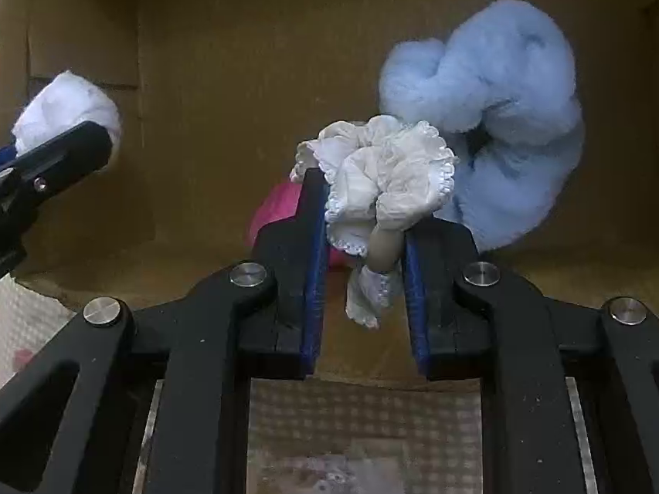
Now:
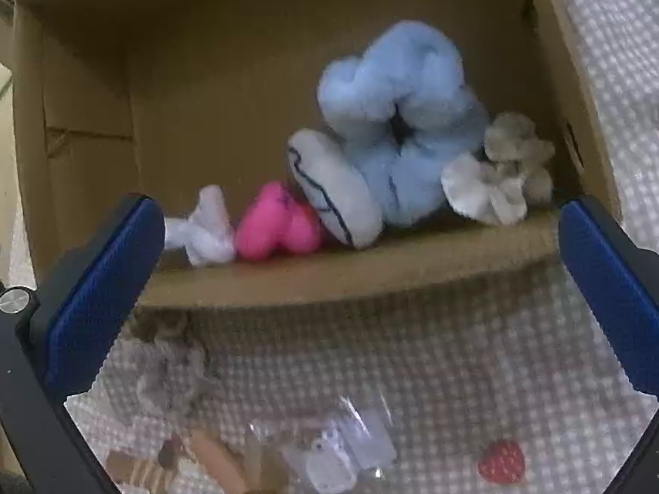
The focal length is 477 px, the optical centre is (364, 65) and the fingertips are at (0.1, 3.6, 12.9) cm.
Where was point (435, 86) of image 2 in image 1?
[540, 94]
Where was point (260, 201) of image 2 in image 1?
[286, 192]
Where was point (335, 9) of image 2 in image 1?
out of view
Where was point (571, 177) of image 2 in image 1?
out of view
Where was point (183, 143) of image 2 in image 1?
[198, 102]
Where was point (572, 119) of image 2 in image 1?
out of view
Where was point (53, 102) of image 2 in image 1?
[43, 41]
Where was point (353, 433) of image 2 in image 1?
[363, 478]
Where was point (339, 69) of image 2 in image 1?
[414, 53]
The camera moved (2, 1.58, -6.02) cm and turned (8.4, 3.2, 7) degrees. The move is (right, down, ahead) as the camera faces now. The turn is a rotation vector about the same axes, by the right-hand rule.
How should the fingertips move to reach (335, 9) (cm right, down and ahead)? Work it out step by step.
In image 1: out of view, so can't triangulate
Depth by eye: about 28.0 cm
Right of the camera = (x - centre x) * depth / focal length = (335 - 364) * 28.0 / 477 = -1.7 cm
Down from the camera = (y - centre y) * depth / focal length = (9 - 65) * 28.0 / 477 = -3.3 cm
Offset = (right, down, depth) - fingertips = (-1.7, -3.3, 28.0) - (0.1, 3.6, 12.9) = (-1.8, -6.9, 15.1) cm
Between the fingers? no
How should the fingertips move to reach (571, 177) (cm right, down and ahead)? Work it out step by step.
In image 1: out of view, so can't triangulate
Depth by eye: about 19.9 cm
Right of the camera: about 9.5 cm
Down from the camera: about 5.2 cm
Offset = (right, down, depth) - fingertips = (9.5, 5.2, 19.9) - (0.1, 3.6, 12.9) = (9.4, 1.6, 7.0) cm
Between the fingers? no
